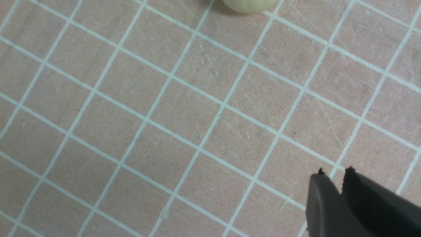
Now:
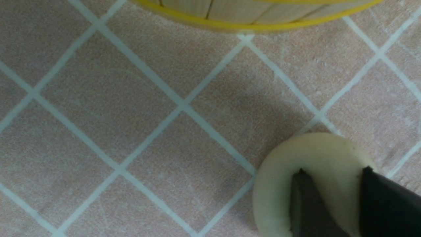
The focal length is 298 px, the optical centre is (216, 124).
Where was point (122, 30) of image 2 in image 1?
out of view
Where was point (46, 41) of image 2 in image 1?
out of view
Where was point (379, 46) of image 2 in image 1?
out of view
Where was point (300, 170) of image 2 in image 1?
on the gripper
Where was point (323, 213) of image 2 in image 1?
on the gripper
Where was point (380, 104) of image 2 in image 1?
out of view
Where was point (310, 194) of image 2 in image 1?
on the gripper
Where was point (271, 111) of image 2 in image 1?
out of view
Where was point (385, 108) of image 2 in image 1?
out of view
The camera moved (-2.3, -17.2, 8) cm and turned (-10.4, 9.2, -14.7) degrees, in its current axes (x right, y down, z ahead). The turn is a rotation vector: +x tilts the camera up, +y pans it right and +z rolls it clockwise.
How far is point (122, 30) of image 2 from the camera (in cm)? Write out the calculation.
Match in image 1: out of view, so can't triangulate
Depth ~ 13.1 cm
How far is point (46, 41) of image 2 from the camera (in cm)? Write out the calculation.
Match in image 1: out of view, so can't triangulate
Depth ~ 12.9 cm
